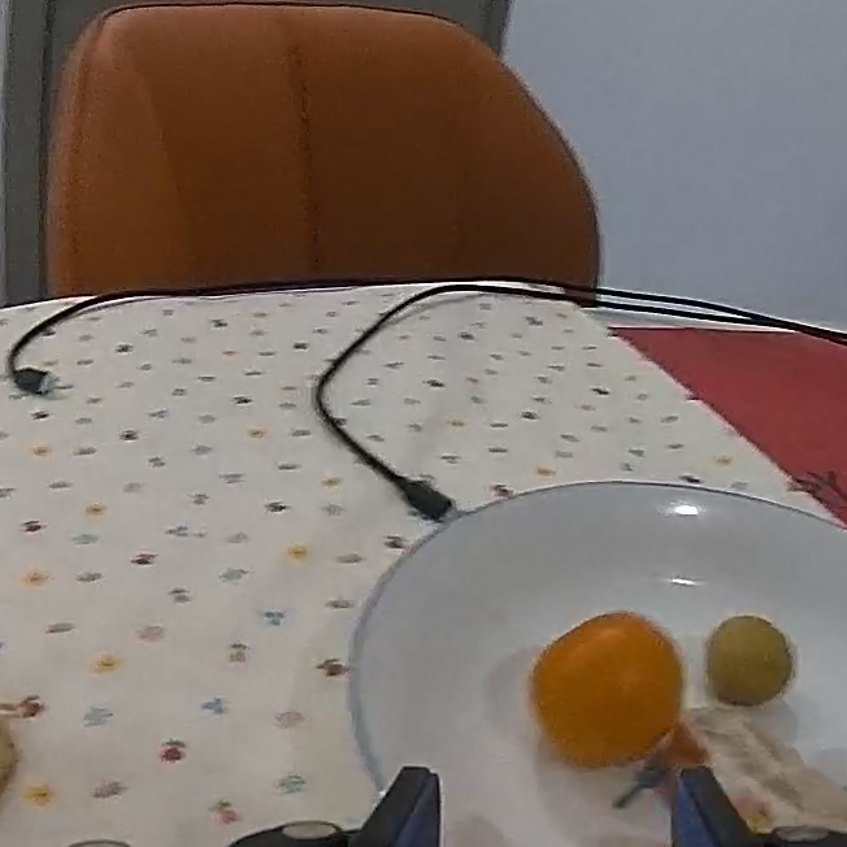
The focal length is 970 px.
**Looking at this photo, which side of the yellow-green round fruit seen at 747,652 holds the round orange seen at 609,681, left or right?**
left

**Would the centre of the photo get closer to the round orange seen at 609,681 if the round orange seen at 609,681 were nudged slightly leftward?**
yes

